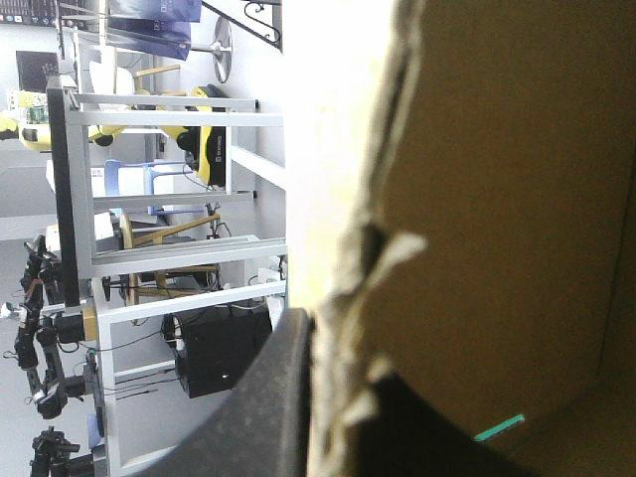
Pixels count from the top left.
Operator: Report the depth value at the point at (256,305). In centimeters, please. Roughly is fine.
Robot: approx. 253cm
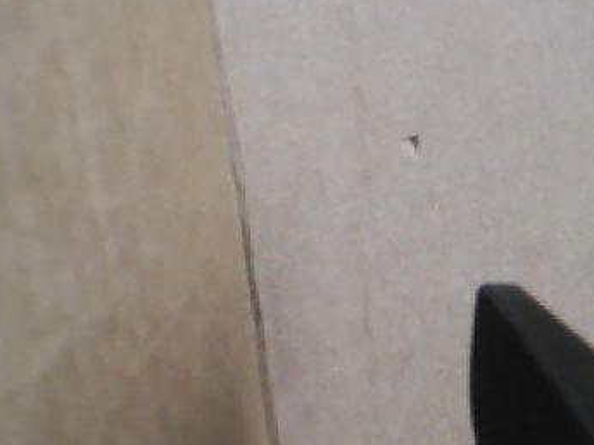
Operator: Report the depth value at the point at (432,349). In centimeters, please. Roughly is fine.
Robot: approx. 19cm
